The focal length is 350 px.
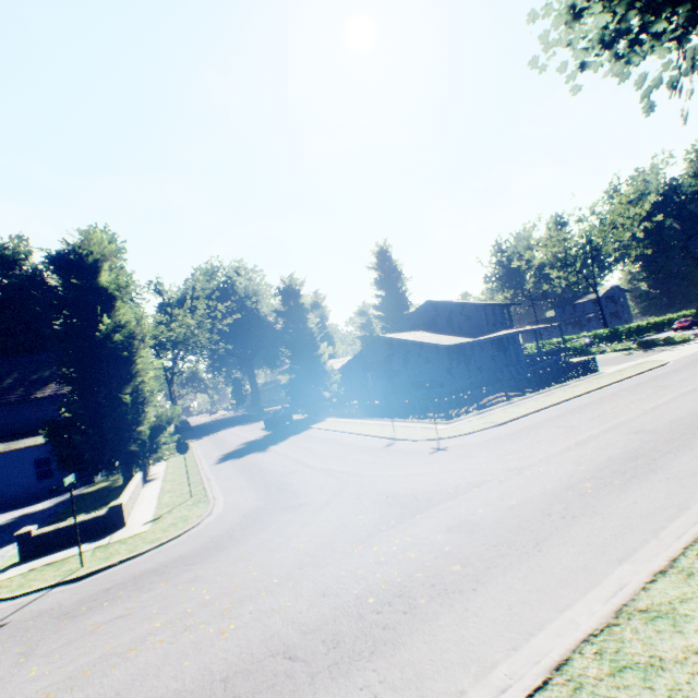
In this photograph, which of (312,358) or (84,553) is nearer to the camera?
(84,553)

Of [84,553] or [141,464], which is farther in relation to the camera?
[141,464]

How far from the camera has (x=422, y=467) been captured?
12.3 meters

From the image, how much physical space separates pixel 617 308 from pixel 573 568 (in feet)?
292

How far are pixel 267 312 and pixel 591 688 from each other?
6755 centimetres

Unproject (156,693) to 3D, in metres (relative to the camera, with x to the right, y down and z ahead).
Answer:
(-2.67, 4.77, 4.84)

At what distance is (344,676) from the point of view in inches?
176

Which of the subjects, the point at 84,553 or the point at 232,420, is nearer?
the point at 84,553

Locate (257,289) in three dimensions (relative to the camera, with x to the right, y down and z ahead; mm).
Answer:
(-17564, -11464, 67312)

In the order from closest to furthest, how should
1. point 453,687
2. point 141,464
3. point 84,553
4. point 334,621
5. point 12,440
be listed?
point 453,687 < point 334,621 < point 84,553 < point 141,464 < point 12,440

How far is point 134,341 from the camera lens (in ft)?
74.8

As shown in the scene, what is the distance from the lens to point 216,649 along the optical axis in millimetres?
5438

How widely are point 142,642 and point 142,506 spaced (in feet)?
33.8

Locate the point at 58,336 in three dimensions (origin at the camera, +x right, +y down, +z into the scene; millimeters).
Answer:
(-17047, -736, 20469)

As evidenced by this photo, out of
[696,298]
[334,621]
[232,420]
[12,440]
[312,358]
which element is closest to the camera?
[334,621]

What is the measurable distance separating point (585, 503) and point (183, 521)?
11.6 metres

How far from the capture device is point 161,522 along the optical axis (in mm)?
11945

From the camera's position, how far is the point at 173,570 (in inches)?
329

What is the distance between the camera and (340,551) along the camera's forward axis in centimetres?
766

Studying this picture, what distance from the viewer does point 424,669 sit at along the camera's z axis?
435 centimetres

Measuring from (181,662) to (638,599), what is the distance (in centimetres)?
656

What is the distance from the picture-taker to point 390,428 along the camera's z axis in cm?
2080

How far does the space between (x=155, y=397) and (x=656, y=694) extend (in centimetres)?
2458
